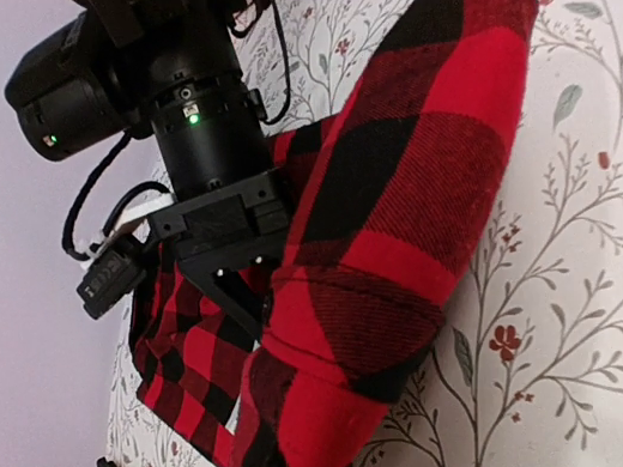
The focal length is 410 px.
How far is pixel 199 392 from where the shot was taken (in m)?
0.30

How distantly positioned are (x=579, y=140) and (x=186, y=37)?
19.2 cm

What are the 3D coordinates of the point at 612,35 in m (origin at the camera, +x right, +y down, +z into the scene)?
(0.149, -0.099, 0.148)

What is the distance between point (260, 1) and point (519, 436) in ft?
1.59

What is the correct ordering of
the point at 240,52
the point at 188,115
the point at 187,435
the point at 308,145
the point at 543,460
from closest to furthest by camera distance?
the point at 543,460 → the point at 188,115 → the point at 308,145 → the point at 187,435 → the point at 240,52

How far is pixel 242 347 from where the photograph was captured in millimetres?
267

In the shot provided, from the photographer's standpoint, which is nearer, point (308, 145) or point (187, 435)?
point (308, 145)

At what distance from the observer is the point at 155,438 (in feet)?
1.24

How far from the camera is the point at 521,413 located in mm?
147

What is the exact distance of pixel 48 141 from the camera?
0.19 meters

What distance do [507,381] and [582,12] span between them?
0.19m

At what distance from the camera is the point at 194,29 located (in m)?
0.18

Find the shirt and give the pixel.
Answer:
(401, 241)

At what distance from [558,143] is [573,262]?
0.186 ft

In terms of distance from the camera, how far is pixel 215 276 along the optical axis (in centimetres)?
20.1

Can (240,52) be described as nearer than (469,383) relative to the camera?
No

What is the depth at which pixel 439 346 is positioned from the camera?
18.7cm

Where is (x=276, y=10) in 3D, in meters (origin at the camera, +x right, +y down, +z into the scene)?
(-0.036, -0.239, 0.392)
